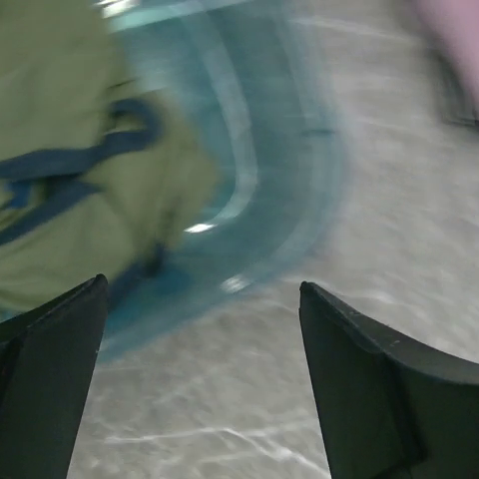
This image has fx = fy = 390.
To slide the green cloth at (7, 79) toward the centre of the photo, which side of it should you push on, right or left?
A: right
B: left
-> B
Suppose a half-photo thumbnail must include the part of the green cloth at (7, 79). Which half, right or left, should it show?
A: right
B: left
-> B
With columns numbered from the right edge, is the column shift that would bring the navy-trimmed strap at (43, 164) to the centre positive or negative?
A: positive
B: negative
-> B
